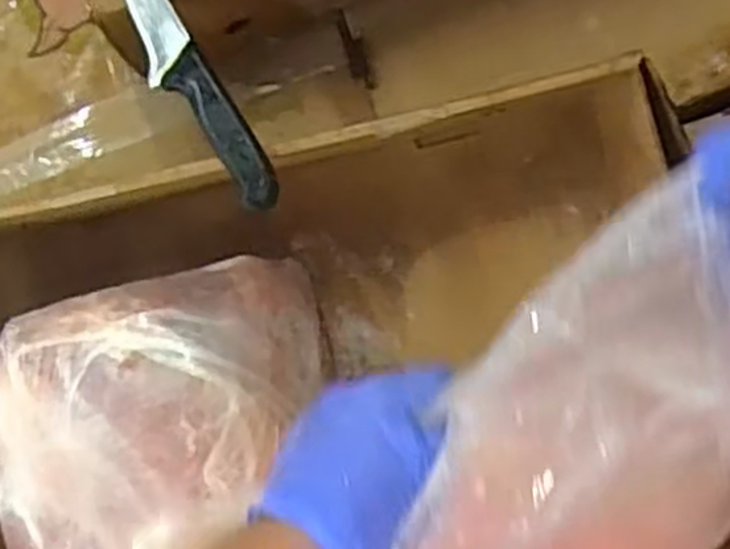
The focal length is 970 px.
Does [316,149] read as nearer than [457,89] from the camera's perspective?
Yes

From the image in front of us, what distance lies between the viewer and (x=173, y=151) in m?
0.88

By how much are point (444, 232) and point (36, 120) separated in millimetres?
411

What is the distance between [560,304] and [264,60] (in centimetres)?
65.3

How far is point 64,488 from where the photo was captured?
28.71 inches

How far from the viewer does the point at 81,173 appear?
0.91 metres

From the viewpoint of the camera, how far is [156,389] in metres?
0.73

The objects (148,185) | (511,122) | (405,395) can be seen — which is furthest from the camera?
(511,122)

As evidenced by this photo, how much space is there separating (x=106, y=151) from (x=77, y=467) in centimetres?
31.6

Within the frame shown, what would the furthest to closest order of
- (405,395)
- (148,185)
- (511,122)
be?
(511,122), (148,185), (405,395)

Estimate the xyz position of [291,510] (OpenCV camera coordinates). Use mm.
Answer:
(-34, 108, 440)

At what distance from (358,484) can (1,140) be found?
651 mm

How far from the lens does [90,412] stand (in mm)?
737

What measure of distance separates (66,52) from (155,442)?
1.343 ft

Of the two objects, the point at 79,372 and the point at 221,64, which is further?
the point at 221,64

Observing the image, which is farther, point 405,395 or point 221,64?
point 221,64

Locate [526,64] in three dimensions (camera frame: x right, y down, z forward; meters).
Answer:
(0.143, -0.188, 0.883)

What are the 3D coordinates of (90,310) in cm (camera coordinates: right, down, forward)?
(-21.7, 2.9, 75.4)

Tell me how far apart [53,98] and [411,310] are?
40.0 centimetres

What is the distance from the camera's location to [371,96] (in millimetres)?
904

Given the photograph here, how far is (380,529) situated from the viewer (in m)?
0.43

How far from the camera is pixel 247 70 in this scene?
930mm

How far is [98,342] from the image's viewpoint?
740 millimetres
